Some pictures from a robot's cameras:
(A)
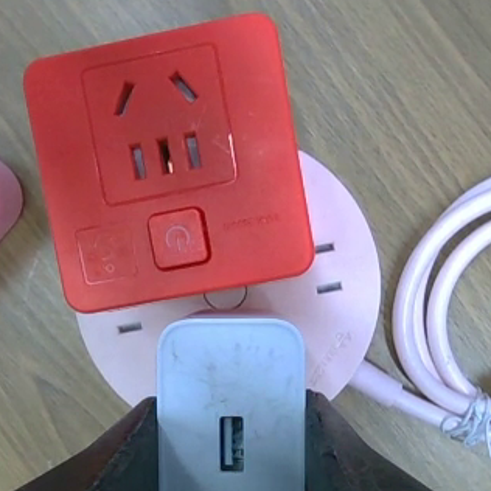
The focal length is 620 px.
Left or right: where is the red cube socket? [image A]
left
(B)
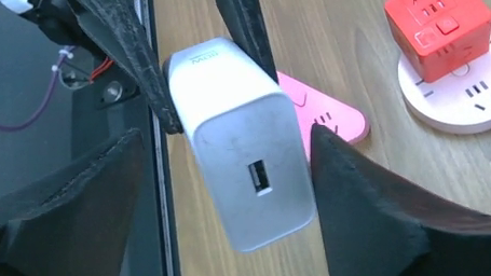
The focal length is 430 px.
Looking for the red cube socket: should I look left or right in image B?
right
